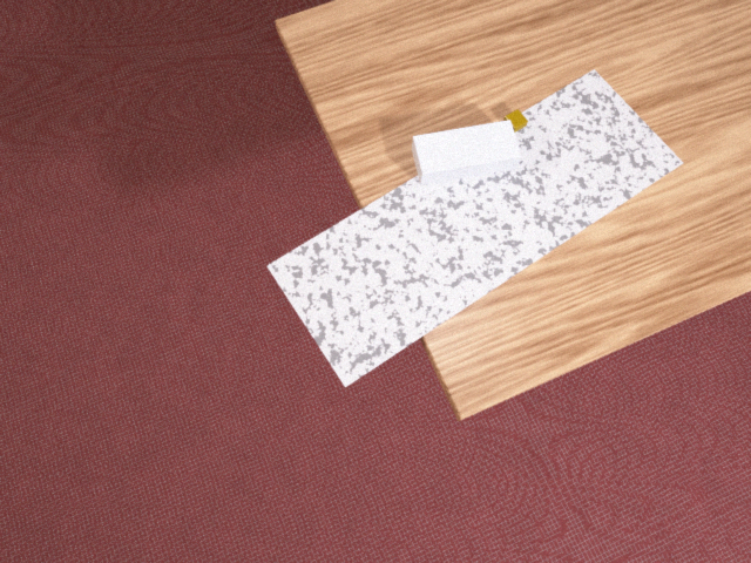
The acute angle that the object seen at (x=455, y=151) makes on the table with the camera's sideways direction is 11 degrees.
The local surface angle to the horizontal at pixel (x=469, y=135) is 0 degrees.
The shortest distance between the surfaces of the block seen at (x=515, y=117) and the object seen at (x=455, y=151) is 0.4 inches.
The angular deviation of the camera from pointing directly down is 19 degrees.
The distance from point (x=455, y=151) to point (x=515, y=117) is 4.9 inches.
